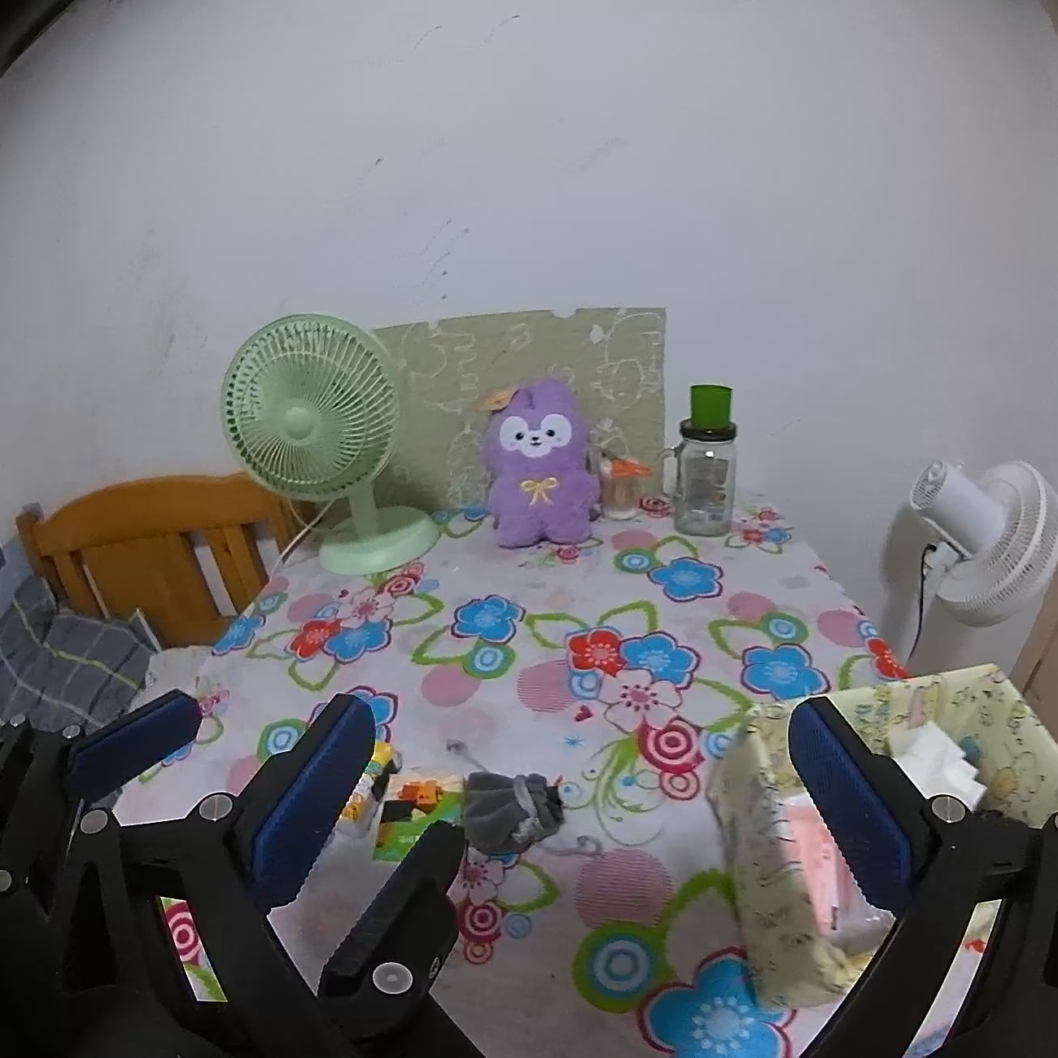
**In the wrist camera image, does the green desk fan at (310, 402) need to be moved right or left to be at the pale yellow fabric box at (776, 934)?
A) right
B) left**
A

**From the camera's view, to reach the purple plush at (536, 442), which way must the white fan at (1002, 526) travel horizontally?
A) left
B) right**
A

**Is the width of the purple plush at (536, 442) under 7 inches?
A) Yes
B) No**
A

